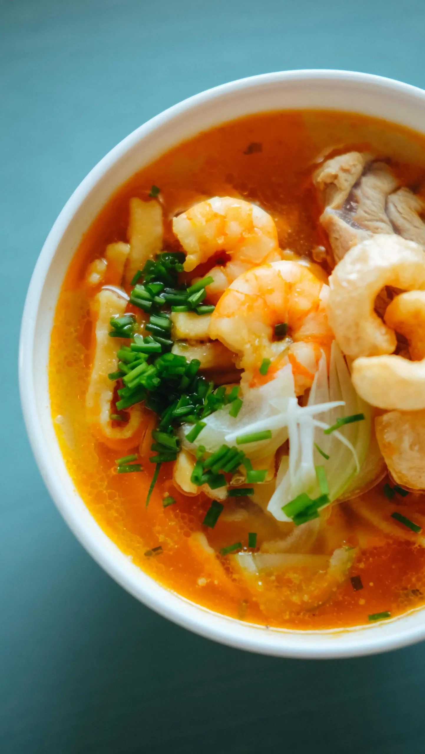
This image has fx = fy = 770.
What is the distance between the camera and the chopped green onion garnish seen at 153,482?
The depth is 23.8 centimeters.

Let's figure out how wide the cooked shrimp seen at 271,310 is.
3.4 centimeters or so.

Longest visible extent of the chopped green onion garnish seen at 153,482?
1.4 centimeters end to end.

How far is the chopped green onion garnish seen at 153,482 to the cooked shrimp seen at 271,310?
About 6.5 centimeters apart.

